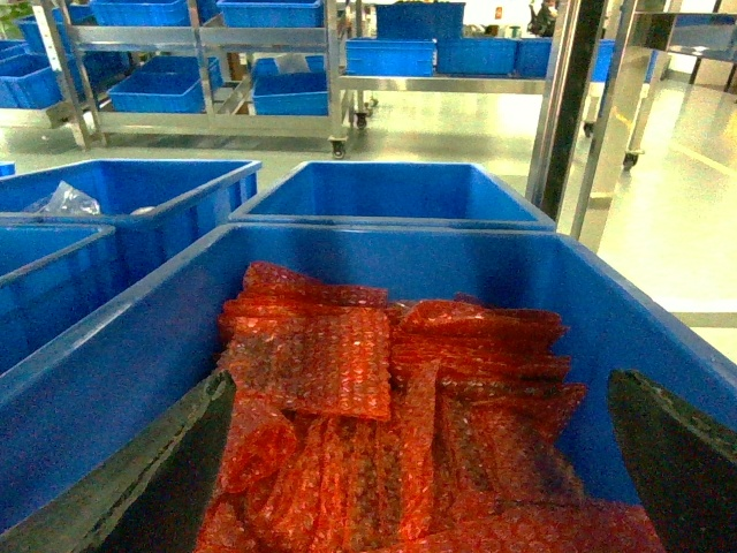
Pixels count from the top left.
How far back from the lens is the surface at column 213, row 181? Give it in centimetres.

Approximately 70.2cm.

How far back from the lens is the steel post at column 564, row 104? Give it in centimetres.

Approximately 67.5cm.

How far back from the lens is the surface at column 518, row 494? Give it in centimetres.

Approximately 27.3cm.

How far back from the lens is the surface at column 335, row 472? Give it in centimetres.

Approximately 26.7cm.

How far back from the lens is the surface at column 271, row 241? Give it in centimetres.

Approximately 46.9cm.

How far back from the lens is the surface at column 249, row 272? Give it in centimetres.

Approximately 43.1cm.

